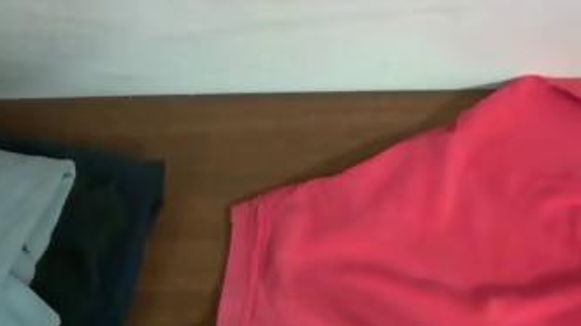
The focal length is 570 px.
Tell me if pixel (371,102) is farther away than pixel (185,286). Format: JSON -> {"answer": true}
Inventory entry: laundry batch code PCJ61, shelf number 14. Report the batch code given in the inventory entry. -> The laundry batch code is PCJ61.
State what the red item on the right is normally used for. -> Wearing as clothing
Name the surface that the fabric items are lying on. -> A brown wooden surface
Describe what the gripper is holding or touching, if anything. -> No gripper is visible in the photo, so nothing can be seen being held or touched.
